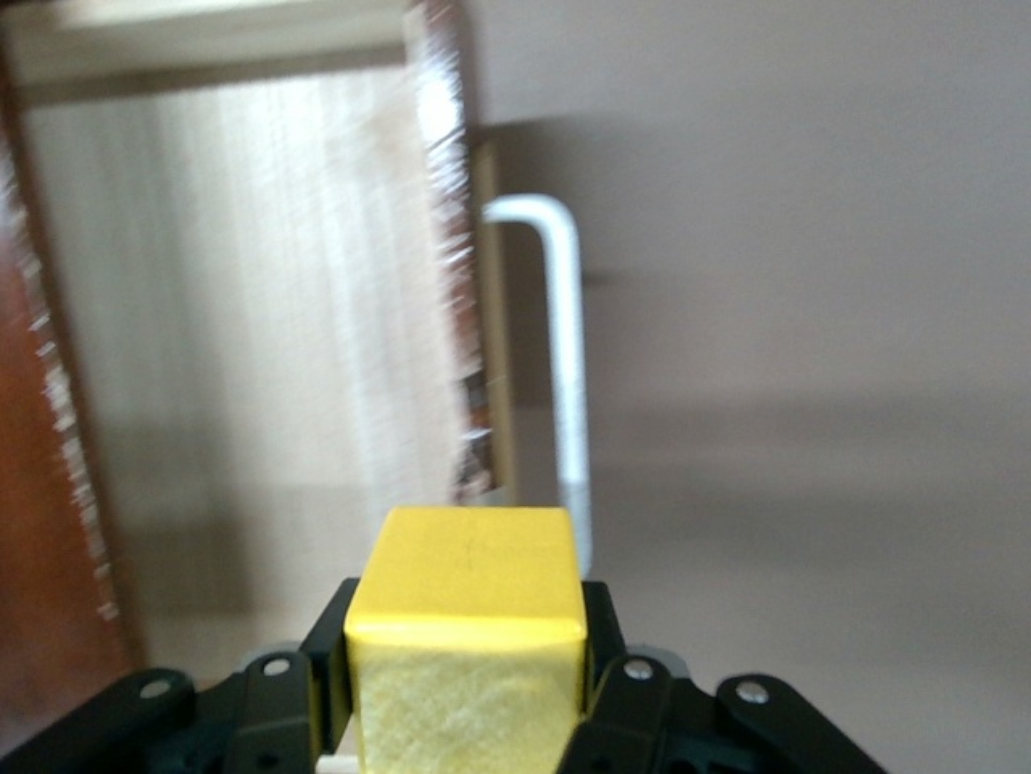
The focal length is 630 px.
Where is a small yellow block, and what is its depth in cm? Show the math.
Pixel: (467, 621)
Opposite edges: (347, 640), (583, 640)
Size in the image = 583 − 347 = 236 px
Physical size ≈ 4.9 cm
Depth = focal length × physical size ÷ size in the image = 630 × 4.9 ÷ 236 = 13.1 cm
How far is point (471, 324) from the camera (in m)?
0.215
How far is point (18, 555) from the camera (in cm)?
23.0
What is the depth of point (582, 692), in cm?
12.9
